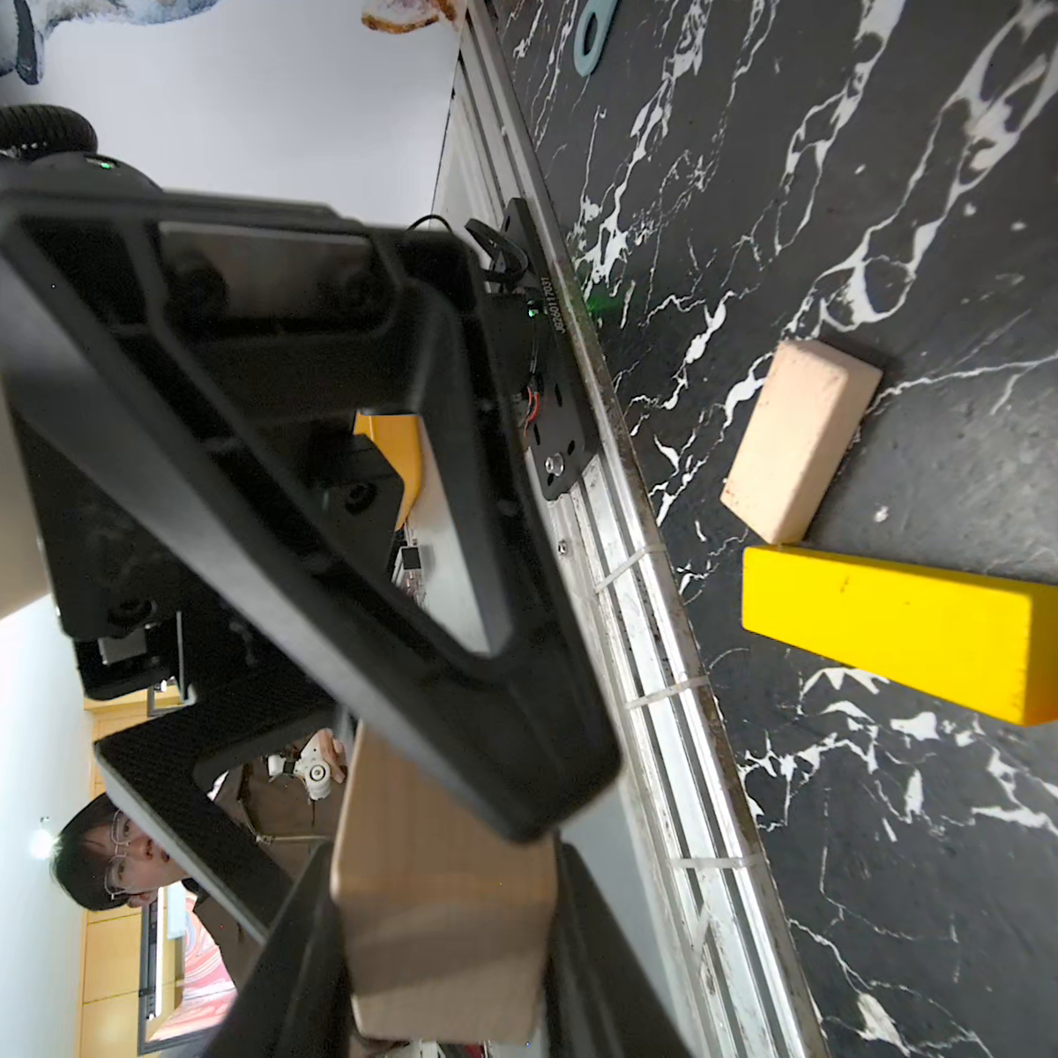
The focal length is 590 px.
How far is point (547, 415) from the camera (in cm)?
38.6
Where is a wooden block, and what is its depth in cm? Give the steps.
Pixel: (970, 637)
Edge pixels: (897, 682), (915, 566)
Size in pixels = √((915 - 897)² + (682 - 566)²) = 117 px
Actual size ≈ 3.1 cm
Depth = focal length × actual size / size in pixels = 590 × 3.1 / 117 = 15.6 cm
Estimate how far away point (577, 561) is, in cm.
37.9
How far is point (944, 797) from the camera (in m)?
0.17
